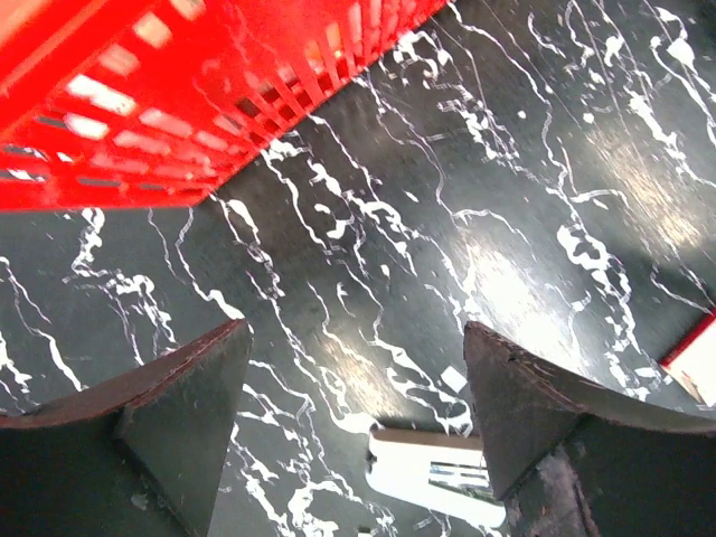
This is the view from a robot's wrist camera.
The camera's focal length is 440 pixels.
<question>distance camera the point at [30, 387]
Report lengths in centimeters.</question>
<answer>36.3</answer>
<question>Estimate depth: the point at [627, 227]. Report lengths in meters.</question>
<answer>0.323</answer>
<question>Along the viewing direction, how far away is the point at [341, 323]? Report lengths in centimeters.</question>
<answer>34.1</answer>
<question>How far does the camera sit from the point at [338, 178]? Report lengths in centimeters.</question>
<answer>33.8</answer>
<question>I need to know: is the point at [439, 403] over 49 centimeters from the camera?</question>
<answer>No.</answer>
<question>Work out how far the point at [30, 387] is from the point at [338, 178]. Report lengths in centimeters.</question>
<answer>31.2</answer>
